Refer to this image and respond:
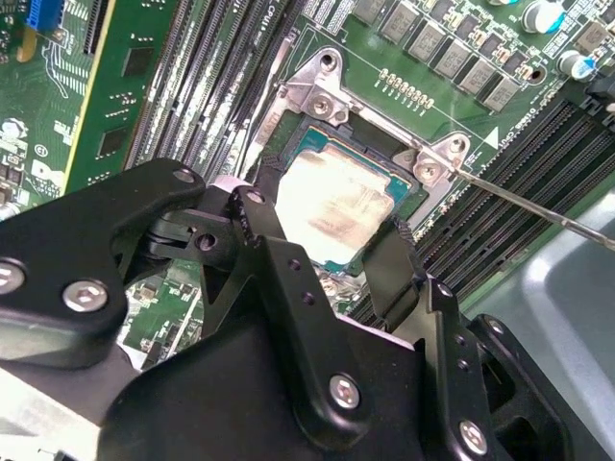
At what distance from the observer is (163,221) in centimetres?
9.7

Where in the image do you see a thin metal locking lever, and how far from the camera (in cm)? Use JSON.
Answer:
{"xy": [537, 208], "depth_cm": 14.7}

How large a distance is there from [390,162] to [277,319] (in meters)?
0.09

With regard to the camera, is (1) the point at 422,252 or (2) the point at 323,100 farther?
(1) the point at 422,252

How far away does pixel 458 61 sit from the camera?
4.70 inches

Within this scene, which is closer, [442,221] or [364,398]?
[364,398]

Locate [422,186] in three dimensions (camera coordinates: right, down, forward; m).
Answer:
(0.046, -0.016, 0.149)

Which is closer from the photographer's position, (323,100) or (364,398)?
(364,398)

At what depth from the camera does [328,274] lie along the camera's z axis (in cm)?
17.0

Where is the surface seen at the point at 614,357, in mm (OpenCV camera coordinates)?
(101, 42, 123)

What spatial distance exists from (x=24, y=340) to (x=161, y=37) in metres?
0.10

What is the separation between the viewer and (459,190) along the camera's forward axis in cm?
15.0

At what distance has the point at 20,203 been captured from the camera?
16.8cm

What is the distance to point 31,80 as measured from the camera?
0.450 ft

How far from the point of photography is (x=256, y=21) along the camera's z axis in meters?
0.12

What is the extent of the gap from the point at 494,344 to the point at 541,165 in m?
0.07

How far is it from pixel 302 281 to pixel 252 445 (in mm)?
33

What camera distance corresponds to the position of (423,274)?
0.12 m
